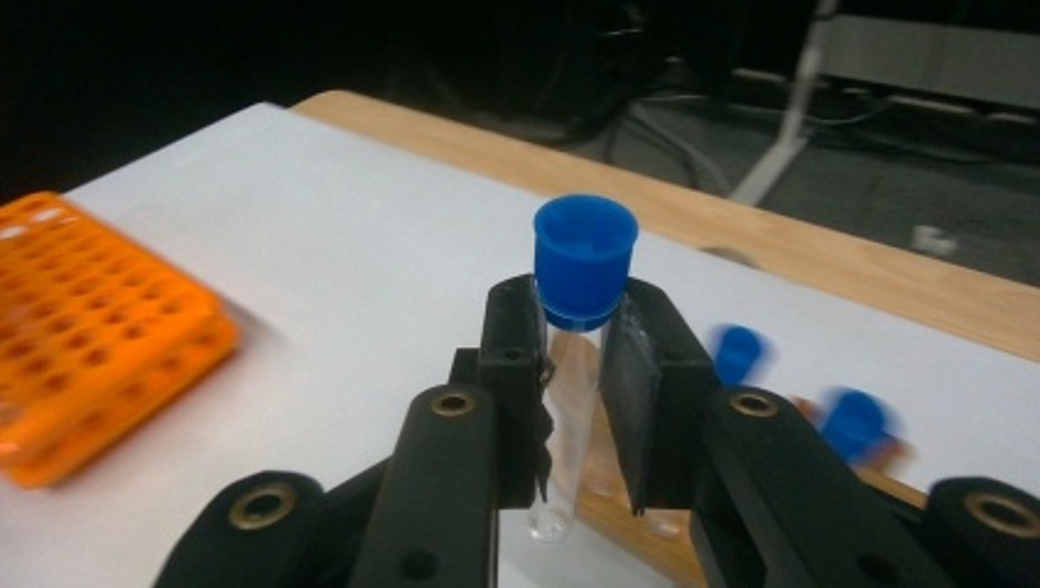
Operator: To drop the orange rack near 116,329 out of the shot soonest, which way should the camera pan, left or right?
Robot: right
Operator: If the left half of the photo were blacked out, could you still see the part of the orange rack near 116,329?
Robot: no
